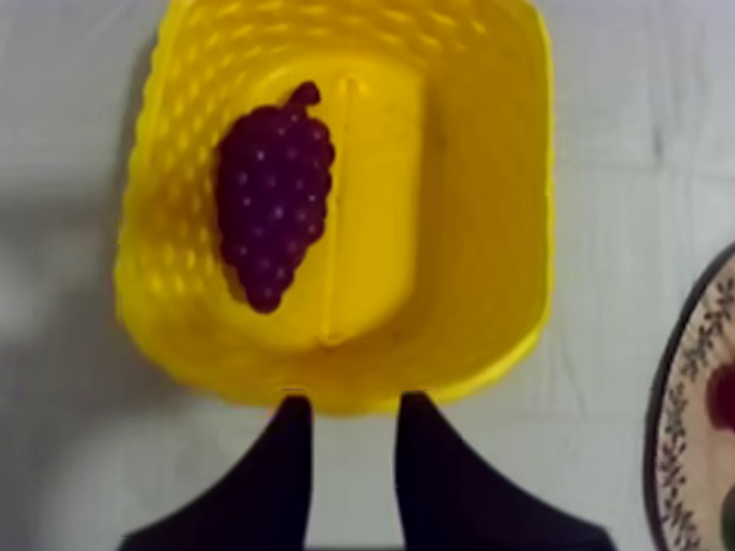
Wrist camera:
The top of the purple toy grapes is 5.6 cm above the table.
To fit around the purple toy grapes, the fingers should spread 6.1 cm.
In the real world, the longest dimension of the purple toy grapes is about 11.2 cm.
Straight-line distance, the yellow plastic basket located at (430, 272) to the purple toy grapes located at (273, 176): 11.1 cm.
